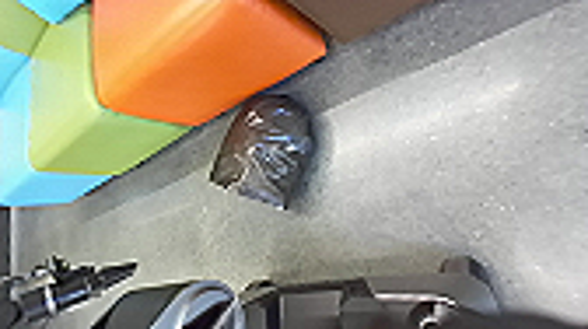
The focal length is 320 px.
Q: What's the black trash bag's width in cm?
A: Roughly 23.0 cm
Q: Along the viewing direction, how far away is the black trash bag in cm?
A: Roughly 85.7 cm
